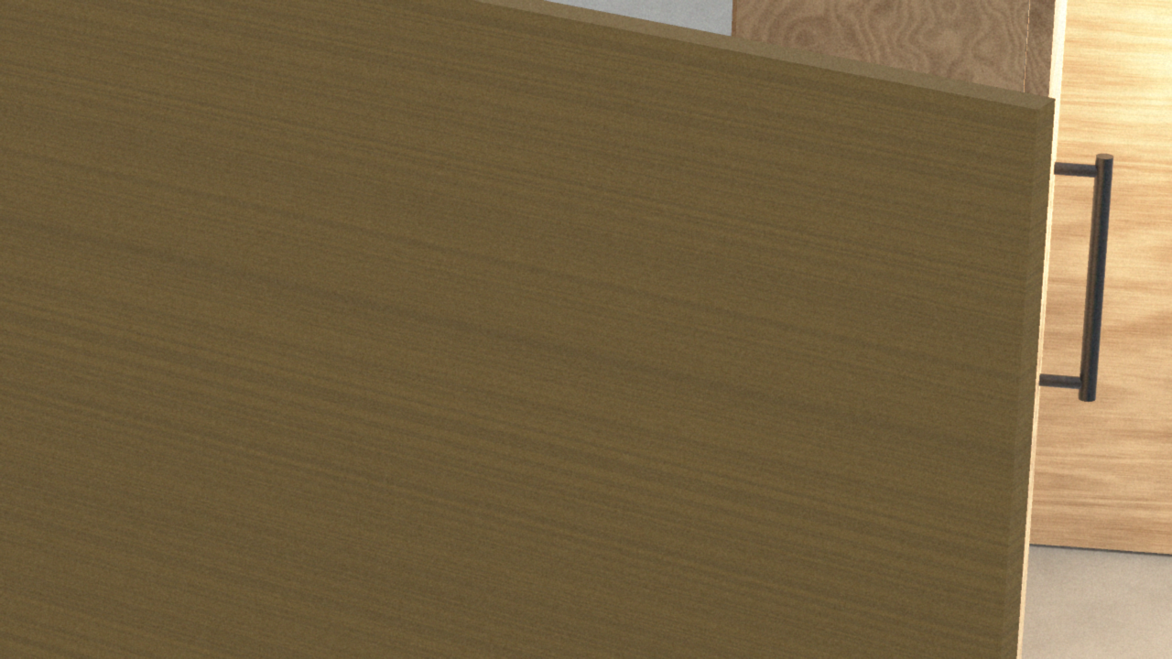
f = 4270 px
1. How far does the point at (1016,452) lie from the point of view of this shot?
I'd estimate 202 centimetres.
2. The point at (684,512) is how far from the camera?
That's 212 centimetres.
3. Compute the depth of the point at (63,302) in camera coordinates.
Estimated at 228 centimetres.
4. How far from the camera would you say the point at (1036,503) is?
That's 294 centimetres.
